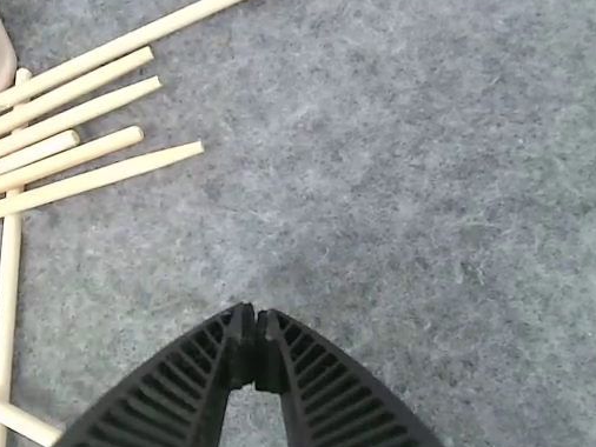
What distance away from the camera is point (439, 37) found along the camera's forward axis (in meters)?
0.181

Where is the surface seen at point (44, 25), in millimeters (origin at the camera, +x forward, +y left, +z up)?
(215, 101, 79)

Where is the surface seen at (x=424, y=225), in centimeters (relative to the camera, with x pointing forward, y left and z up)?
(16.2, -3.9, -0.1)

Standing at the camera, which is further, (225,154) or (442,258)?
(225,154)

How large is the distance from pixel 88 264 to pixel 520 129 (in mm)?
145

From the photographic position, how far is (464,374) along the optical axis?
14.6 centimetres

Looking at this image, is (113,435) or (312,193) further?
(312,193)

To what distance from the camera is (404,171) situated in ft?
0.552

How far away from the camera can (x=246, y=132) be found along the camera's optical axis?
0.597ft

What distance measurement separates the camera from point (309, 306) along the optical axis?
16.0cm

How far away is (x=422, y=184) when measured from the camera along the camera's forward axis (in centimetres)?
16.6

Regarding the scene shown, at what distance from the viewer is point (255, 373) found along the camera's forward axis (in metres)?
0.124

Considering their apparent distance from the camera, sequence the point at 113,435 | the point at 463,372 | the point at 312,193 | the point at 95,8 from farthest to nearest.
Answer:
the point at 95,8 → the point at 312,193 → the point at 463,372 → the point at 113,435

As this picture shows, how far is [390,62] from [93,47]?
114 millimetres

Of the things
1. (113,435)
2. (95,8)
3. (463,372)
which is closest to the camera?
(113,435)

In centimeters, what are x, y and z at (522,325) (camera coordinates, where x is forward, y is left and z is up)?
(14.8, -6.3, -2.8)

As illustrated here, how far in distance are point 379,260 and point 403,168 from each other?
3.1cm

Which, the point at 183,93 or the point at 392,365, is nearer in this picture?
the point at 392,365

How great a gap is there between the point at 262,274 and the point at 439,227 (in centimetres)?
5.6

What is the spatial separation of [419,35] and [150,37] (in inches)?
3.80

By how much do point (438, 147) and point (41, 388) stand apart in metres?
0.146

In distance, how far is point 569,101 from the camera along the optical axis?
16.7 centimetres

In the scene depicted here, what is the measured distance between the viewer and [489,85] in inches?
6.80
